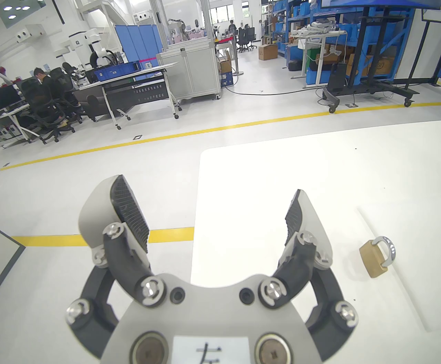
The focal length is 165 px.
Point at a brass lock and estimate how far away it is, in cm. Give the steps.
Location: (371, 259)
Edge pixels: (372, 240), (386, 271)
Span in the image = sqrt((386 - 372)^2 + (271 - 240)^2) = 34 px
Physical span ≈ 4.3 cm
Depth = focal length * physical span / span in the image = 165 * 4.3 / 34 = 20.9 cm
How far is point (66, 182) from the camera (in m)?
1.876
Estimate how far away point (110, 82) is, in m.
2.331
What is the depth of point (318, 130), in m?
1.723
